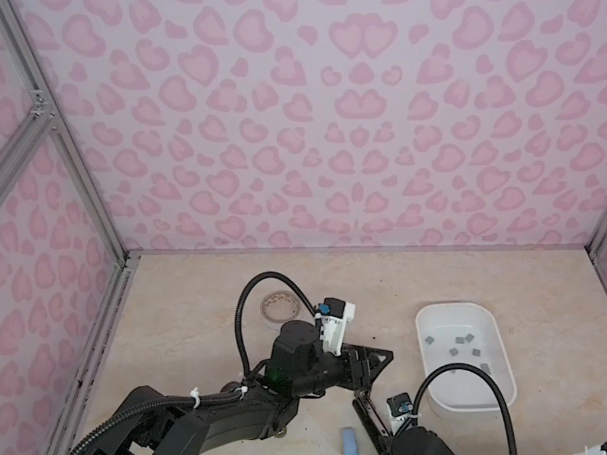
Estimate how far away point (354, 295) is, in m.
1.147
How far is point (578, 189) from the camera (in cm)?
114.1
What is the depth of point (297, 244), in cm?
126.0
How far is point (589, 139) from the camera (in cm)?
103.5
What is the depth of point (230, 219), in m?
1.204
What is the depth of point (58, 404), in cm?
102.3
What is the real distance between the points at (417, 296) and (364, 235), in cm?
21.3
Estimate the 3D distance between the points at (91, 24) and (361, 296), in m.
0.733
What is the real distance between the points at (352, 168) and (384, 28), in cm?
29.2
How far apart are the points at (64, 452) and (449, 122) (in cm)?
99.0
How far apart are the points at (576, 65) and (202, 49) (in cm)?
68.7
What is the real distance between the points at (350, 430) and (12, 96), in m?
0.853
